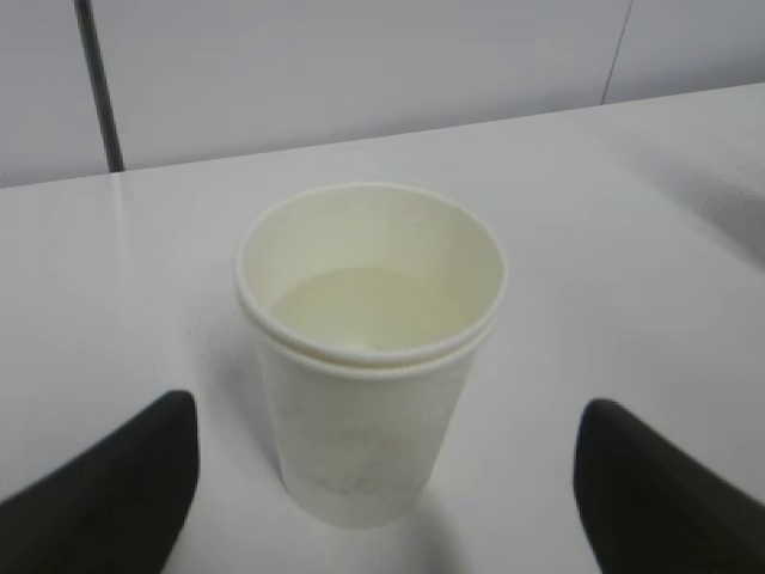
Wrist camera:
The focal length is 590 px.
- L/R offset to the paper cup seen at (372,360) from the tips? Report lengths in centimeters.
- The side-to-side move that centers the gripper on the paper cup seen at (372,360) is 0.4 centimeters left.
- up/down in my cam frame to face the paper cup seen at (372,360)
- In the camera picture, the vertical way to aim at the paper cup seen at (372,360) is up.
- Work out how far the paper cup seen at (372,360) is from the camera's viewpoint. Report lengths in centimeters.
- From the lens, the paper cup seen at (372,360) is about 11.7 centimeters away.
